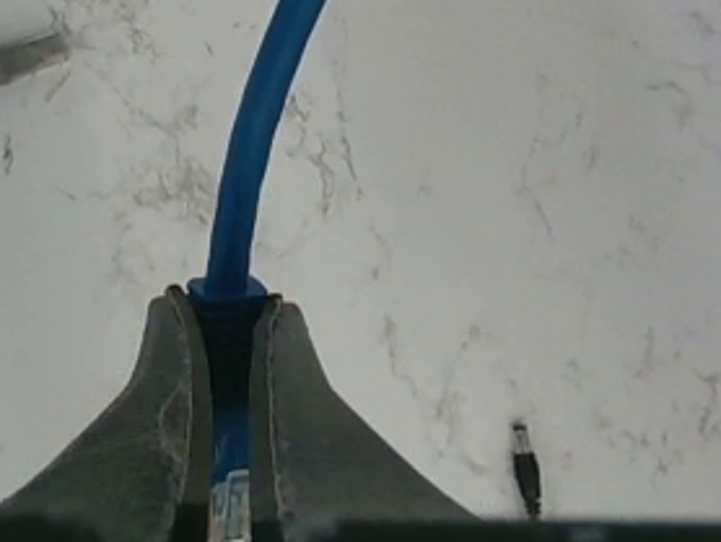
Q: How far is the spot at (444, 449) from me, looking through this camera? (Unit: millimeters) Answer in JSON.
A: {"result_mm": 376}
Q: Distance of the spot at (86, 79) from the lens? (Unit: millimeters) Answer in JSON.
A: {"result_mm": 340}
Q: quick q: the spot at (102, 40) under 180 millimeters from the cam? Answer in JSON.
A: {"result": false}
